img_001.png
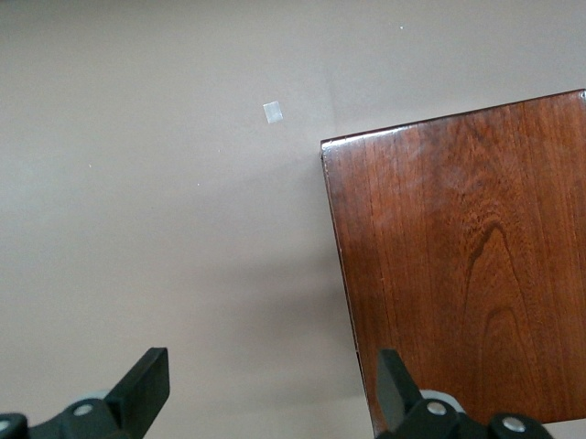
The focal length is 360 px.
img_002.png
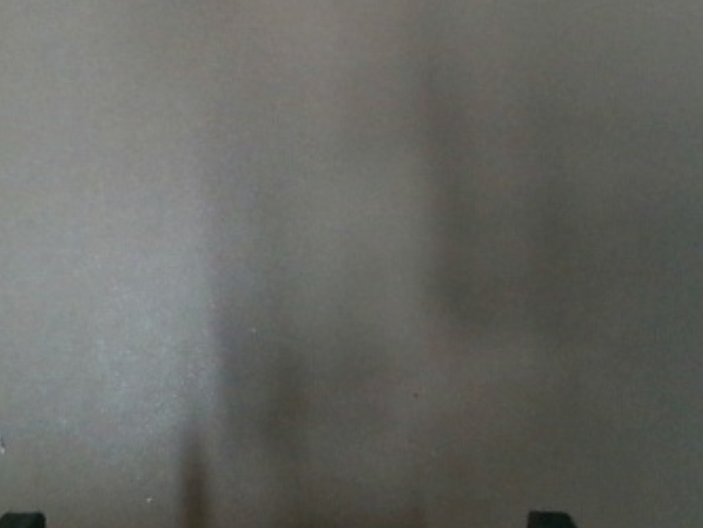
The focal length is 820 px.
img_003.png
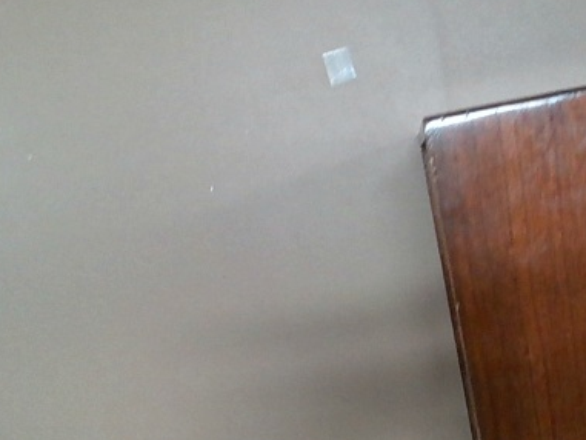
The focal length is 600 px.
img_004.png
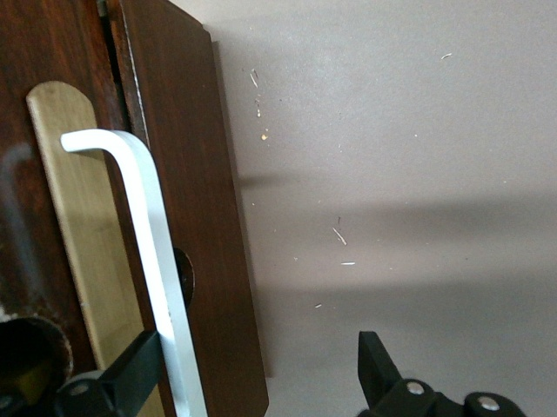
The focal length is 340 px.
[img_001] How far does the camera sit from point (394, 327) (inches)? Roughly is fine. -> 15
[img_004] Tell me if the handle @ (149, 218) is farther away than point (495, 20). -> No
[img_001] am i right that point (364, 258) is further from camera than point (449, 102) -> No
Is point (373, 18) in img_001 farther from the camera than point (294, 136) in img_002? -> Yes
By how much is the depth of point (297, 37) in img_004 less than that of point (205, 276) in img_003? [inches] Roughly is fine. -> 13
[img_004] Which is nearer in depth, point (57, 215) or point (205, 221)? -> point (57, 215)
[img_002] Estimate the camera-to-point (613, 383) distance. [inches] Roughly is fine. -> 12
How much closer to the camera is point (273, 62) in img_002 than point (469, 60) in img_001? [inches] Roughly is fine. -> 9
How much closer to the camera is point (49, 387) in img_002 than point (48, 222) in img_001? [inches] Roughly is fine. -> 12
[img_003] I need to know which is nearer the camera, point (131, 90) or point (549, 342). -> point (549, 342)
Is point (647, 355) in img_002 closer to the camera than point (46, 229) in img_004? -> No
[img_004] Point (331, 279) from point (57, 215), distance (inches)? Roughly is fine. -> 8
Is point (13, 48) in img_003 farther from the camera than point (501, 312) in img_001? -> Yes
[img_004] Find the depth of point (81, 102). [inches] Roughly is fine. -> 6
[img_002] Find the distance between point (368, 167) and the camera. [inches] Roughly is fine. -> 11
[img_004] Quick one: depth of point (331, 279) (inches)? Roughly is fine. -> 11
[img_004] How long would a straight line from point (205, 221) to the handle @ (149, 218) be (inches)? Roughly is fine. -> 4
